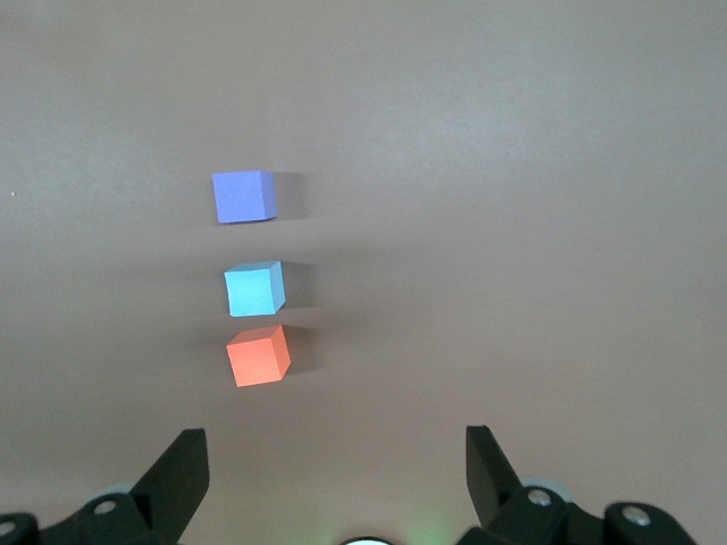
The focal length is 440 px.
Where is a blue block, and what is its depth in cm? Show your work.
Location: (256, 290)
Endpoints: (227, 292), (283, 287)
Size in the image = √((283 - 227)² + (292 - 287)²) = 56 px
True size ≈ 7.2 cm
Distance from the camera = focal length · true size / size in the image = 440 · 7.2 / 56 = 56.6 cm
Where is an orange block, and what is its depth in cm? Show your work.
Location: (258, 354)
Endpoints: (230, 361), (287, 351)
Size in the image = √((287 - 230)² + (361 - 351)²) = 58 px
True size ≈ 7.8 cm
Distance from the camera = focal length · true size / size in the image = 440 · 7.8 / 58 = 59.2 cm
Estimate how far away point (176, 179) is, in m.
0.599
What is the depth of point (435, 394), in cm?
64.4
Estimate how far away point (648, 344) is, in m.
0.614
